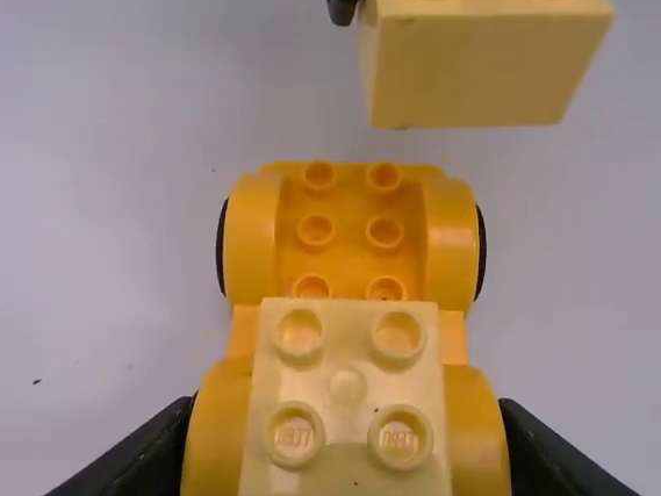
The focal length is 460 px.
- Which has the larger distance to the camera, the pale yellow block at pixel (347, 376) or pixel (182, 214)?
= pixel (182, 214)
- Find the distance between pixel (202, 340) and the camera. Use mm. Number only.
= 117
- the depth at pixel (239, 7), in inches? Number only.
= 7.4
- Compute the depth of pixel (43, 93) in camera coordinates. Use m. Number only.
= 0.164
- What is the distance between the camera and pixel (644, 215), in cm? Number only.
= 13.6
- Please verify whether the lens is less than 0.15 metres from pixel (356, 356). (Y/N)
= Y
